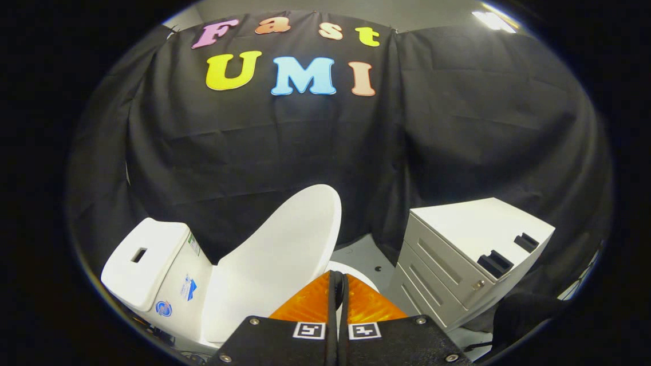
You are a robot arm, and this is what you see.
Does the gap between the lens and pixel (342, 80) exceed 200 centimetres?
No.
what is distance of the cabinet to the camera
That's 26.4 centimetres.
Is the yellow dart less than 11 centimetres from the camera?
I don't see any yellow dart in this image.
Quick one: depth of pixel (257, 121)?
Roughly 89.4 centimetres.
